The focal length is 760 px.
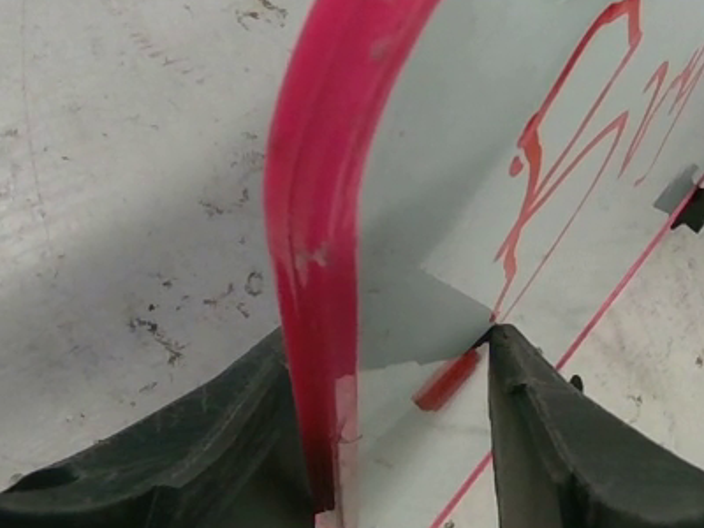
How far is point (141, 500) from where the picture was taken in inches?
2.61

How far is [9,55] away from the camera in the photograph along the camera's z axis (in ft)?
0.83

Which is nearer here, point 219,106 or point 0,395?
point 0,395

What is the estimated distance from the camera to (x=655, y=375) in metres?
0.39

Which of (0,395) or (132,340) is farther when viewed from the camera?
(132,340)

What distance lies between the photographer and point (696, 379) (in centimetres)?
40.2

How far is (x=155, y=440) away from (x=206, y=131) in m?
0.21

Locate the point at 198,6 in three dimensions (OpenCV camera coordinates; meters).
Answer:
(-0.056, -0.095, 0.284)

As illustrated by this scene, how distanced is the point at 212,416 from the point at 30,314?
175 mm

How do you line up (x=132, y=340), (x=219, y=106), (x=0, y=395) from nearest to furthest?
(x=0, y=395) < (x=132, y=340) < (x=219, y=106)

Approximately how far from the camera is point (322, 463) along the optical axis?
12.3 centimetres

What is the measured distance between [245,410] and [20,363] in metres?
0.17

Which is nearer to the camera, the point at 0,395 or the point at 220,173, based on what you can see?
the point at 0,395

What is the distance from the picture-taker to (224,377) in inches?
4.45

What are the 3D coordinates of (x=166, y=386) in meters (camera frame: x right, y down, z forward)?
(-0.062, 0.042, 0.268)

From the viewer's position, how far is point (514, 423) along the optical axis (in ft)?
0.32

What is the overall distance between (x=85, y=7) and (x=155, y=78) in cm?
3.1

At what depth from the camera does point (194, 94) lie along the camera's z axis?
0.922ft

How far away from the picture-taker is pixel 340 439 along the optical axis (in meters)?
0.12

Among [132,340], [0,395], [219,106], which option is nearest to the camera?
[0,395]

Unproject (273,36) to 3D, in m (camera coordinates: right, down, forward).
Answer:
(-0.029, -0.088, 0.297)

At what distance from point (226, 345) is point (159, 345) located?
0.078 ft

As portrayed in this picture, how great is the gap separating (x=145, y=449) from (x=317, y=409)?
0.101 ft
